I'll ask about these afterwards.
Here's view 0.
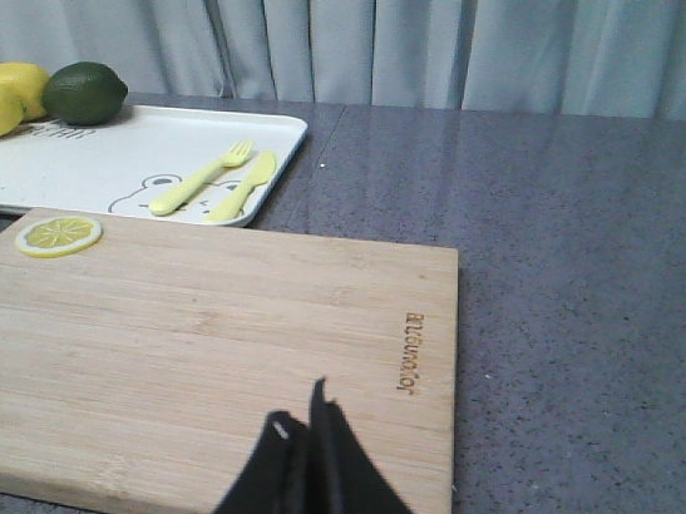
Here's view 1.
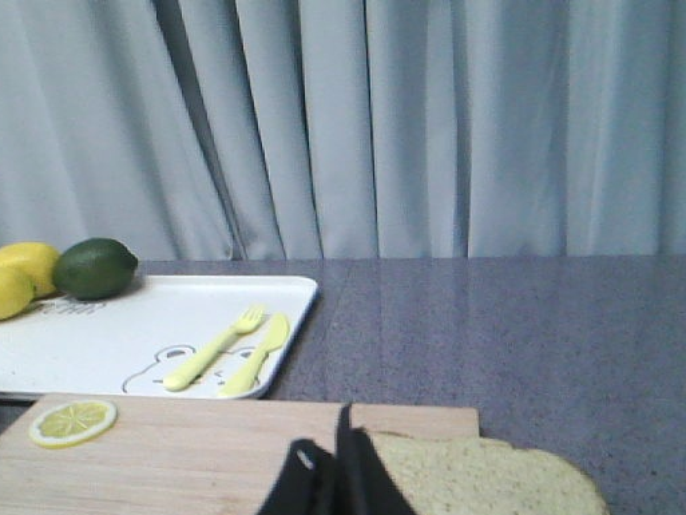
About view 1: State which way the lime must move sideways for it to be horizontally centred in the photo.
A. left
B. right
B. right
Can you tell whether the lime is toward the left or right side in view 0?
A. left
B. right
A. left
